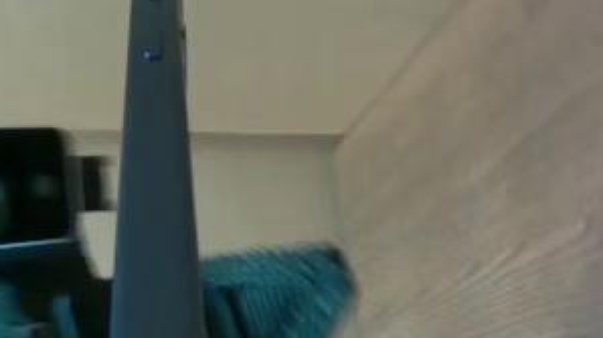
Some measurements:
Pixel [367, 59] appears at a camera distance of 80 centimetres.
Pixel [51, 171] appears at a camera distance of 23 centimetres.
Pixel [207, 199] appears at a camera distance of 95 centimetres.
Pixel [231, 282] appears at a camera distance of 22 centimetres.
